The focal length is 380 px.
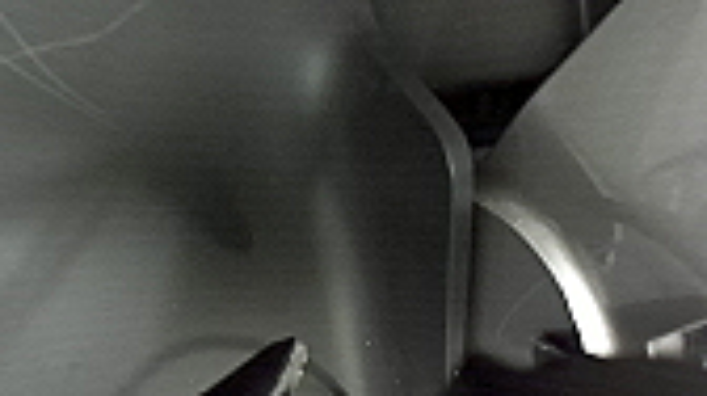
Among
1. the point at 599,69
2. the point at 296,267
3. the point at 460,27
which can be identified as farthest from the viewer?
the point at 460,27

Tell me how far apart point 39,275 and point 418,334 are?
5.24 inches

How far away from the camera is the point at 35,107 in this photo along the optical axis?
0.10 metres

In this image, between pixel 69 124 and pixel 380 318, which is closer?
pixel 69 124

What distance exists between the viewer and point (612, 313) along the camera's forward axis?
0.11 m

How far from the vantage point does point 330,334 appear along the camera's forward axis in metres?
0.16

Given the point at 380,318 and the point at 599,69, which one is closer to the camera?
the point at 599,69

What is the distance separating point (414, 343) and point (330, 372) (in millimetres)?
41

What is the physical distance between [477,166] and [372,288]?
65 mm

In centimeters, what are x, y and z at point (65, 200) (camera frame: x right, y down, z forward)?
(-8.2, -0.2, 10.8)

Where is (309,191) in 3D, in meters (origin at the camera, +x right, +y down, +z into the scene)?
(-0.015, -0.006, 0.143)

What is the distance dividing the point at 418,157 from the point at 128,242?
98 millimetres

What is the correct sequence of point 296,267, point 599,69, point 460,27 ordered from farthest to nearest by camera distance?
point 460,27
point 296,267
point 599,69

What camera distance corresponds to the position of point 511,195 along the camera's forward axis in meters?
0.13

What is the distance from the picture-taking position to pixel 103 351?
123mm

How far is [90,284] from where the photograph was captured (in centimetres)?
11.6

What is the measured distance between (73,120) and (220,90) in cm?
4.2

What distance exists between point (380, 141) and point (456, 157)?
2.8 cm

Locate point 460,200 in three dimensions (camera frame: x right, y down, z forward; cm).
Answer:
(3.8, -0.3, 12.6)

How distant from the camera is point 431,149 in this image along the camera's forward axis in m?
0.12

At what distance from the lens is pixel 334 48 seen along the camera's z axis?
0.442 ft

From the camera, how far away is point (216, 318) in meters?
0.14
